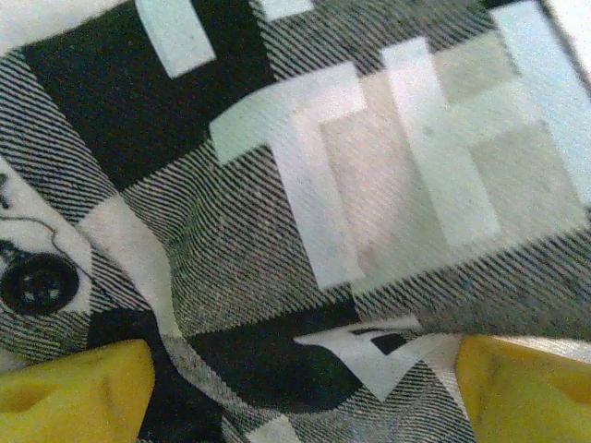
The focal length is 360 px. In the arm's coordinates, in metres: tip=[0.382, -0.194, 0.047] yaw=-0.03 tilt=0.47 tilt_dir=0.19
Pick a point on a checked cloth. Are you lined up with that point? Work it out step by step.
Checked cloth: at (277, 212)
Going straight down, the gripper lands at: (302, 356)
Error right in the image ~ -0.005 m
Error up in the image ~ 0.040 m
Image right, in the arm's axes = (cos(yaw), sin(yaw)) = (cos(-0.03), sin(-0.03)) = (1.000, -0.030)
Image up, in the arm's axes = (-sin(yaw), cos(yaw)) = (0.030, 1.000)
Move = error right * image right + error up * image up = -0.005 * (1.000, -0.030) + 0.040 * (0.030, 1.000) = (-0.004, 0.040) m
Target = tip + move = (0.382, -0.194) + (-0.004, 0.040) = (0.378, -0.154) m
Length of the move = sqrt((-0.004)**2 + 0.040**2) = 0.040 m
Lined up (within 0.02 m)? 0.040 >= 0.02, so no
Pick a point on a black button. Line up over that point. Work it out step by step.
Black button: at (37, 282)
Going straight down, the gripper lands at: (302, 356)
Error right in the image ~ -0.056 m
Error up in the image ~ 0.025 m
Image right, in the arm's axes = (cos(yaw), sin(yaw)) = (cos(-0.03), sin(-0.03)) = (1.000, -0.030)
Image up, in the arm's axes = (-sin(yaw), cos(yaw)) = (0.030, 1.000)
Move = error right * image right + error up * image up = -0.056 * (1.000, -0.030) + 0.025 * (0.030, 1.000) = (-0.055, 0.027) m
Target = tip + move = (0.382, -0.194) + (-0.055, 0.027) = (0.327, -0.167) m
Length of the move = sqrt((-0.055)**2 + 0.027**2) = 0.061 m
Lined up to begin with (within 0.02 m)? 0.061 >= 0.02, so no
